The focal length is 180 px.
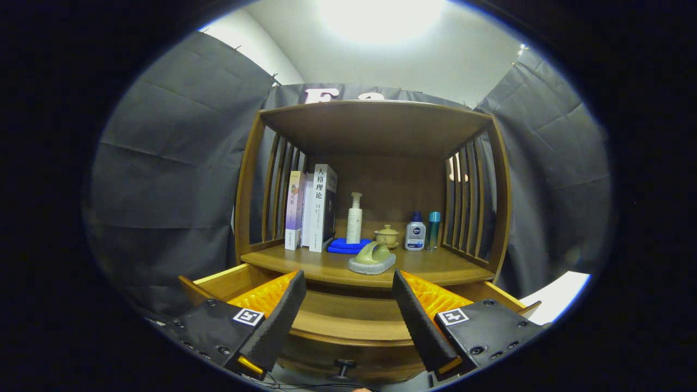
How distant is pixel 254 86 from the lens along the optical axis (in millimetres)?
941

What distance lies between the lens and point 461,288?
303mm

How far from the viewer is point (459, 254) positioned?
1.399 ft

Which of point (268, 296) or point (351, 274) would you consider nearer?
point (268, 296)

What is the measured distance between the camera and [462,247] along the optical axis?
434mm

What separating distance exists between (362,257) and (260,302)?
0.832ft

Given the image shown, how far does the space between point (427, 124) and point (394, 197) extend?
0.32 metres

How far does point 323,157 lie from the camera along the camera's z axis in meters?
0.67

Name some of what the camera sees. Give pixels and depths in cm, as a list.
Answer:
- folded blue cloth (344, 245): 47.1 cm
- top shelf (375, 122): 40.0 cm
- white pump bottle (355, 219): 52.8 cm
- countertop (436, 266): 35.4 cm
- lidded tea cup (387, 236): 52.4 cm
- teal bottle (433, 229): 51.5 cm

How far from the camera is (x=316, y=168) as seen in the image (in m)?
0.47

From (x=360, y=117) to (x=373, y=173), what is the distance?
29.4 cm

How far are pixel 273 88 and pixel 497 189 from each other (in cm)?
183.1

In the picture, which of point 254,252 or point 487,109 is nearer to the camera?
point 254,252

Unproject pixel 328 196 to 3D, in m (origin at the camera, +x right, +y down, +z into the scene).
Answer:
(-0.071, -0.021, 0.505)

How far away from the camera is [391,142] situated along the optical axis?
0.51 meters

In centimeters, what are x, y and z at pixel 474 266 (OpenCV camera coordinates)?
(28.2, 16.9, 32.1)

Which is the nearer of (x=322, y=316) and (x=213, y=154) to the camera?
(x=322, y=316)

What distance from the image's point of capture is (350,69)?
1833 mm
